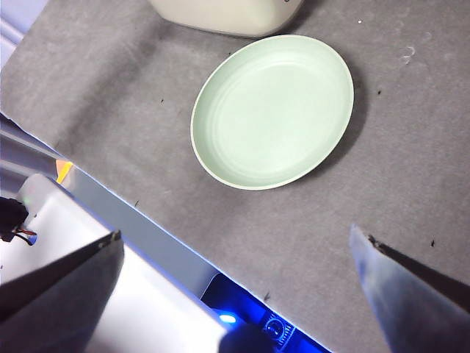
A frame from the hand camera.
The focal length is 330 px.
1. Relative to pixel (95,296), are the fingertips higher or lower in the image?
Higher.
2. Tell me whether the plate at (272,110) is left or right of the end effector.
Right.
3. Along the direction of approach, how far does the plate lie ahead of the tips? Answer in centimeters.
29 cm.
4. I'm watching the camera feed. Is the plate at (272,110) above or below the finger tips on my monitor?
Above.
